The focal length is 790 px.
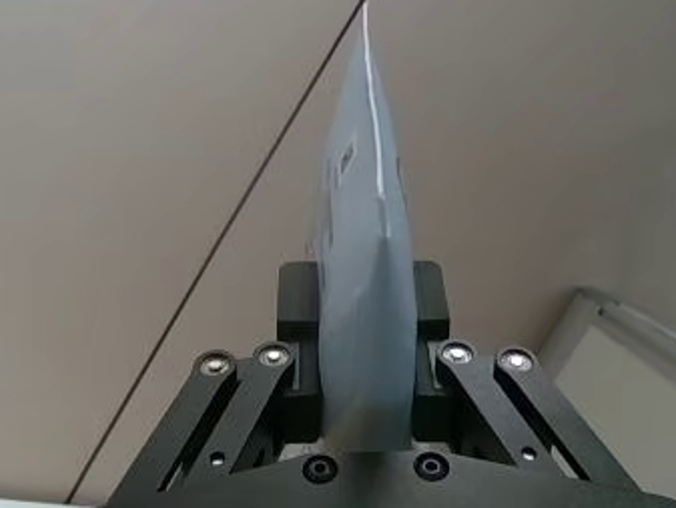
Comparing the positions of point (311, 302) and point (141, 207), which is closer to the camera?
point (311, 302)

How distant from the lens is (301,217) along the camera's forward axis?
599mm

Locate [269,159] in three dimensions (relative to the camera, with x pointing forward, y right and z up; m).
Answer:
(0.562, -0.049, 0.068)

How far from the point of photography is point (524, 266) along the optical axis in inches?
29.13

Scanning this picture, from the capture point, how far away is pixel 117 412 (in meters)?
0.620

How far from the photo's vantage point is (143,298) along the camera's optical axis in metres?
0.574

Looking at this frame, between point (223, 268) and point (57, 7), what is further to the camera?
point (223, 268)

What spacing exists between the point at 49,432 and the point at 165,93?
0.912ft

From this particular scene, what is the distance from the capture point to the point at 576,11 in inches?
24.55

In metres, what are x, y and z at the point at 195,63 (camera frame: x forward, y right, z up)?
(0.496, -0.091, 0.122)

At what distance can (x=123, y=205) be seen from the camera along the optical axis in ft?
1.720

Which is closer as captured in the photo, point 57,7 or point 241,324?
point 57,7

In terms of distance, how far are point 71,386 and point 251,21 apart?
0.296 m

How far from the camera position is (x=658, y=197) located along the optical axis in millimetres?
788

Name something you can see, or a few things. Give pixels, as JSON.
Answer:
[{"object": "tube", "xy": [364, 229]}]

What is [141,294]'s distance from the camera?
0.571 metres

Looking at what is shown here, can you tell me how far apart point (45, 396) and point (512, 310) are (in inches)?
16.74
